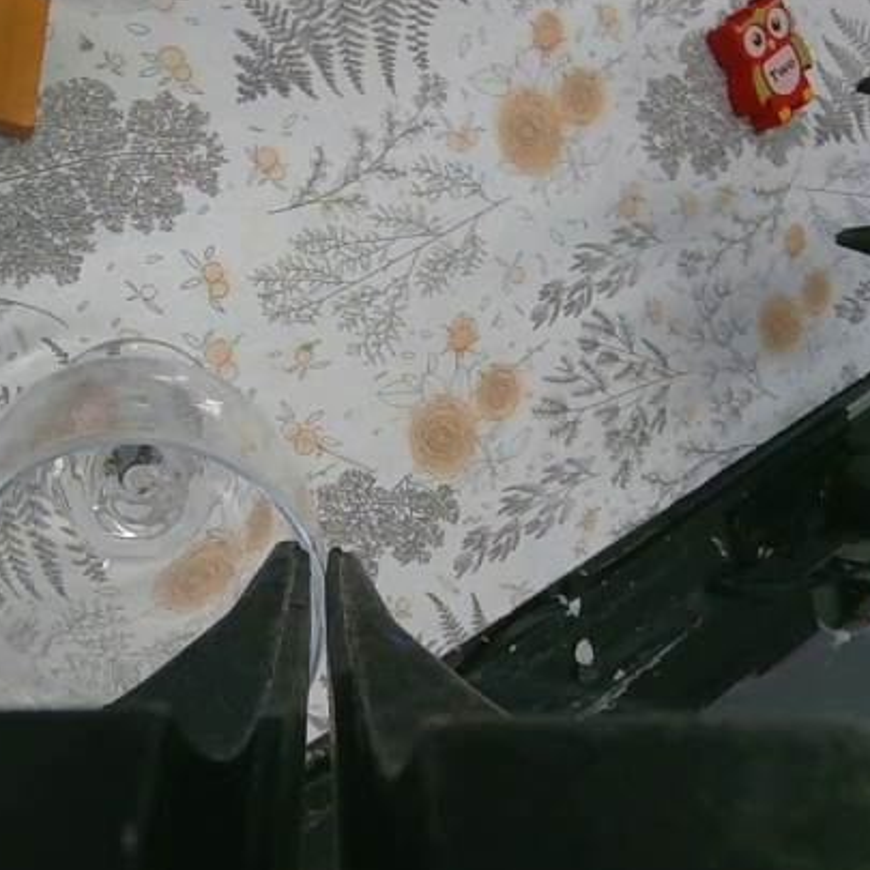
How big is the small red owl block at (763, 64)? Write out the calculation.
Actual size: about 7.0 cm
Edges: (737, 12), (790, 118)
Size in pixels = sqrt((790 - 737)^2 + (118 - 12)^2) = 119 px
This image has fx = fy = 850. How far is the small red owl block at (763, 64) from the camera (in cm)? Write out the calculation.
Distance = focal length * actual size / size in pixels = 850 * 7.0 / 119 = 50.0 cm
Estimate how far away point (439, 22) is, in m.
0.427
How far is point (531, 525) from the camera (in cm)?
47.1
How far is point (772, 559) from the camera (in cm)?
54.6
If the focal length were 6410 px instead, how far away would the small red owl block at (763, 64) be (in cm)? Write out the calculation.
Distance = focal length * actual size / size in pixels = 6410 * 7.0 / 119 = 377.1 cm
